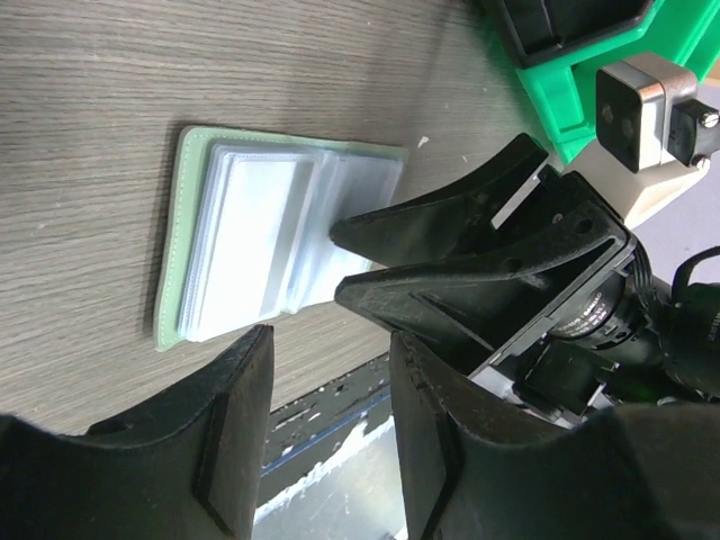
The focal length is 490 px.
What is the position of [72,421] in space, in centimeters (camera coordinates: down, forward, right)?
(6.9, 21.2, -13.1)

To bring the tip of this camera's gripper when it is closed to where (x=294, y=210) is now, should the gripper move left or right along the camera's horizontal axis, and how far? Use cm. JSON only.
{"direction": "left", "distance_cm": 2.3}

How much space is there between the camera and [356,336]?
37.5 centimetres

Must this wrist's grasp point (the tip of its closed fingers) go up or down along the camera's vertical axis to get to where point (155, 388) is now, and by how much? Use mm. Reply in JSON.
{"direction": "down", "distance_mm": 42}

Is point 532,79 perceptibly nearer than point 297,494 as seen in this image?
Yes

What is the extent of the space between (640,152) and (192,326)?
0.21m

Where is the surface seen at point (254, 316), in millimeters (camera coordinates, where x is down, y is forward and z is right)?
(25, 254, -56)

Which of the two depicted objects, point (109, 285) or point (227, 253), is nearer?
point (109, 285)

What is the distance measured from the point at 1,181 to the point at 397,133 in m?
0.20

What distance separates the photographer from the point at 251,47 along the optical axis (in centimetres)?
19.0

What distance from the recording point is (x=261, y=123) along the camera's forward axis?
0.21 metres

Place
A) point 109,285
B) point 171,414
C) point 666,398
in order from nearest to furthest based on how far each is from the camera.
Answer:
1. point 171,414
2. point 109,285
3. point 666,398

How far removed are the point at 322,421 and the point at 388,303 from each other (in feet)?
0.70

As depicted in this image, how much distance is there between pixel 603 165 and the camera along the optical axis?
9.46 inches

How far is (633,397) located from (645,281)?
0.291ft

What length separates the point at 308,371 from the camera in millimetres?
349

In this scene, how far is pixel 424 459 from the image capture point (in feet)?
0.28

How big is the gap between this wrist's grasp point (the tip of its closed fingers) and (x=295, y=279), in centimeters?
11.9

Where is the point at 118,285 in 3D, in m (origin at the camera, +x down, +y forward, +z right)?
(0.006, 0.197, -0.101)

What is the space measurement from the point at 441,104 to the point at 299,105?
0.390 feet

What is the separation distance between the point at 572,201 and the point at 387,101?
110 millimetres

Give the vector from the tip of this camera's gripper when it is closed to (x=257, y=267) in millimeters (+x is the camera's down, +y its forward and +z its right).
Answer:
(-20, 86, -41)

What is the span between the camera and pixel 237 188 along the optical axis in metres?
0.20

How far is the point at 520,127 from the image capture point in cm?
41.0

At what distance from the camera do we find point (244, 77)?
19.4cm

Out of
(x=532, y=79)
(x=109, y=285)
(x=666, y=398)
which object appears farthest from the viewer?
(x=532, y=79)

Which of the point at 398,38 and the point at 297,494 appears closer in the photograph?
the point at 398,38
